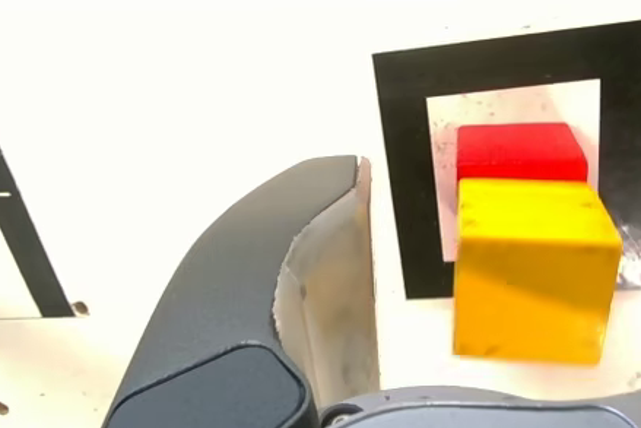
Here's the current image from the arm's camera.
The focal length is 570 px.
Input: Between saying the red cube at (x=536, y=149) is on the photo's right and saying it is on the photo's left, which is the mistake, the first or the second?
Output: the second
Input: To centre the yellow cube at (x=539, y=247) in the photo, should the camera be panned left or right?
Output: right
